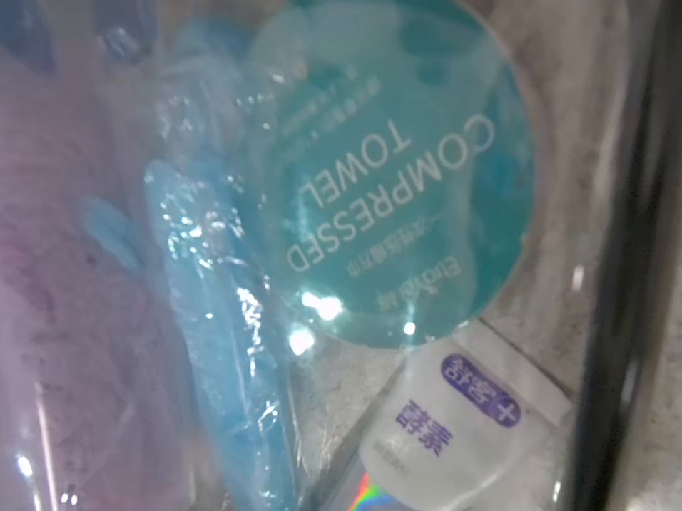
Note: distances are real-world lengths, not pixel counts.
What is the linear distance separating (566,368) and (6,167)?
0.121m

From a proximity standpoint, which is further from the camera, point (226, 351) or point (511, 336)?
point (226, 351)

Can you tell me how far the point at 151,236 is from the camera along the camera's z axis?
12.4 centimetres

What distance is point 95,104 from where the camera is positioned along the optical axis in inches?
4.72

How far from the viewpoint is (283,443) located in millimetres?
135

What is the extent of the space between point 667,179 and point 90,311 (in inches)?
4.87

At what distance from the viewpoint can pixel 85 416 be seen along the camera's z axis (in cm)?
12.1

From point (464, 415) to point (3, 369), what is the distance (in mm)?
100

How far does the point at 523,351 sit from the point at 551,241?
2.3 cm

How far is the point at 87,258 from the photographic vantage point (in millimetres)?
120

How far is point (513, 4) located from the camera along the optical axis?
8.6cm

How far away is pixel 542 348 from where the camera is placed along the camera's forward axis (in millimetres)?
96

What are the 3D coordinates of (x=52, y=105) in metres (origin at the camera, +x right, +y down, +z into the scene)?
(-0.058, -0.028, 0.117)

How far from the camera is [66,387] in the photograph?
0.119 metres

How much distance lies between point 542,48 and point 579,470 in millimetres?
83

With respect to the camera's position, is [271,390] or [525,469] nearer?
[525,469]

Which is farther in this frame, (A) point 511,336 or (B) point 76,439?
(B) point 76,439

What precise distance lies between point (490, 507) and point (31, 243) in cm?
11.7

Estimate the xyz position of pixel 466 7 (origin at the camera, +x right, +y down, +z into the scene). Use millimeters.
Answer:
(23, -42, 89)

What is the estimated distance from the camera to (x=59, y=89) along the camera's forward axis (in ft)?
0.384

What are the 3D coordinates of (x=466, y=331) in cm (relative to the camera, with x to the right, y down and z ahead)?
(2.8, 1.6, 10.1)
